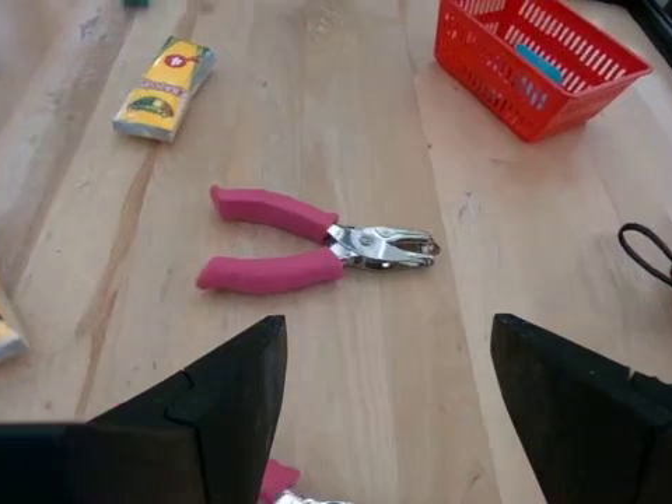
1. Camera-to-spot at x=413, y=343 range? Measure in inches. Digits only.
9.5
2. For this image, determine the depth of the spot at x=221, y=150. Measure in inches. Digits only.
11.8
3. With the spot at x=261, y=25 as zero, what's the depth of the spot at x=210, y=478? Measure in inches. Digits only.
-13.1
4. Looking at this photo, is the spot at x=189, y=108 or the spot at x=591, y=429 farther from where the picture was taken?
spot at x=189, y=108
